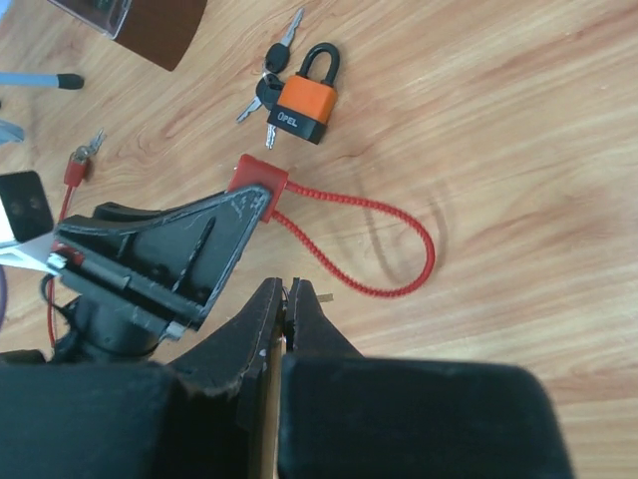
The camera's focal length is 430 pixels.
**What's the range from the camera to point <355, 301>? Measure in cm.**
Roughly 32.1 centimeters

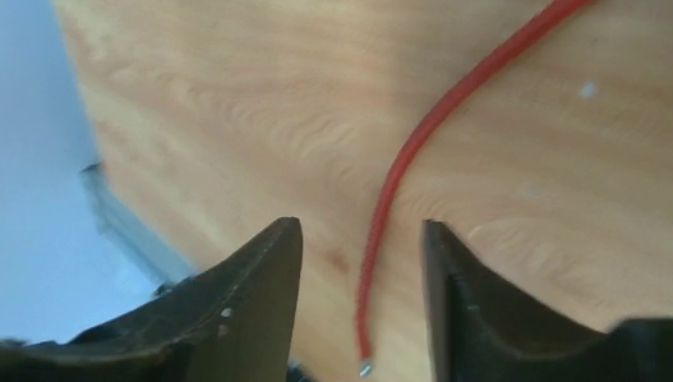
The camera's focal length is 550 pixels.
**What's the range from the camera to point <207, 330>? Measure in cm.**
Roughly 7.8 centimeters

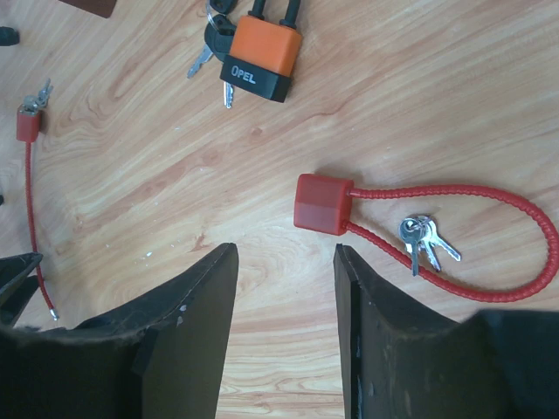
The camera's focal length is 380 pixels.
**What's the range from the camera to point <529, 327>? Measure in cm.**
Roughly 3.2 centimeters

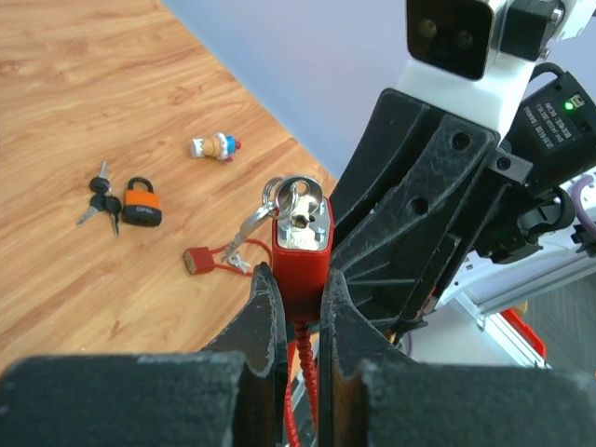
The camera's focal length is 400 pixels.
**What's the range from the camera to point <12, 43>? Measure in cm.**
Roughly 55.5 centimeters

